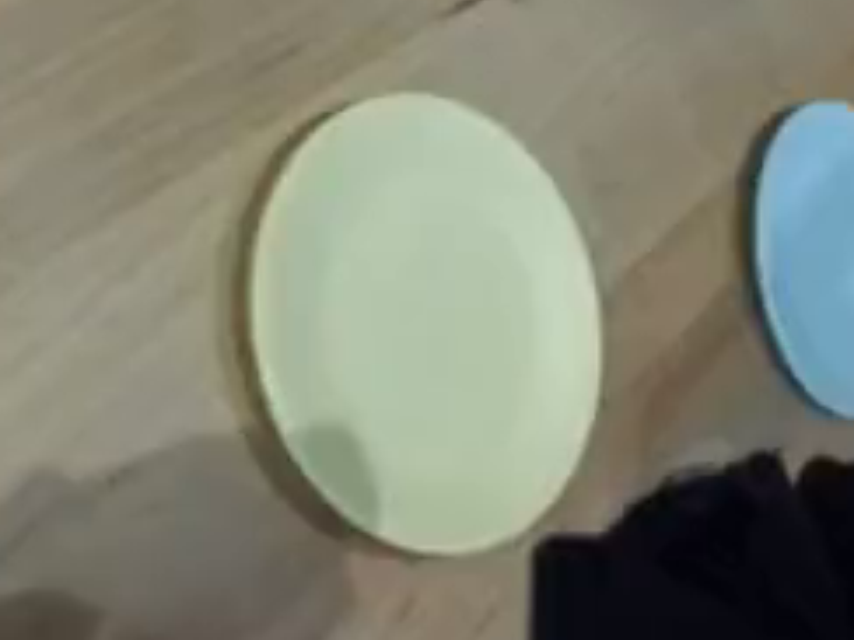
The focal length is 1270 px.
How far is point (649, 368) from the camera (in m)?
0.386
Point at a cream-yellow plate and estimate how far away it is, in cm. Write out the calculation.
Position in the image: (421, 285)
Edge pixels: (425, 96), (425, 550)
Size in pixels = 550 - 96 = 454 px
Physical size ≈ 11.5 cm
Depth = focal length * physical size / size in pixels = 1270 * 11.5 / 454 = 32.2 cm
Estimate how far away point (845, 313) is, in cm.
46.0
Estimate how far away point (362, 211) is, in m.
0.309
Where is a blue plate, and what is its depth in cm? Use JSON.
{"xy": [841, 257], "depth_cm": 46.2}
